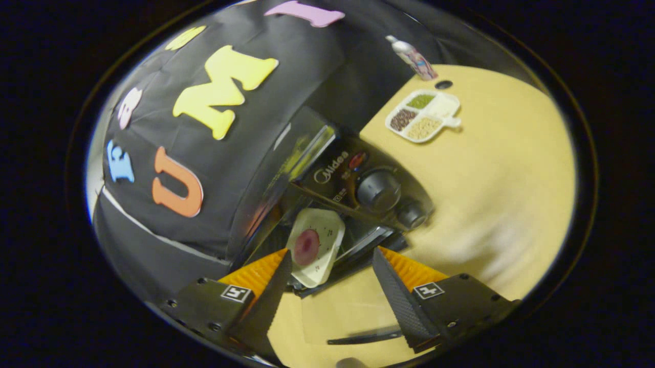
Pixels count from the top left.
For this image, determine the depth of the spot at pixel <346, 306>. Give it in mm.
213 mm.

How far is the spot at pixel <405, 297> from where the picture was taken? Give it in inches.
2.5 in.

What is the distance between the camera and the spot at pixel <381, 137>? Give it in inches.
14.5 in.

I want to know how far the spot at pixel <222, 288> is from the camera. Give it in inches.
2.4 in.

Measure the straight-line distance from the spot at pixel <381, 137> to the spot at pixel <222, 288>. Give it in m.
0.418 m.

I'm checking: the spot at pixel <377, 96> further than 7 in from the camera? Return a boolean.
True

